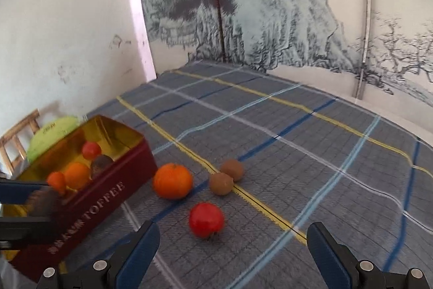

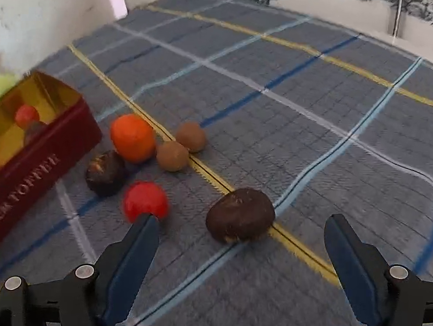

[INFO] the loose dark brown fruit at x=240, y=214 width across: 40 mm
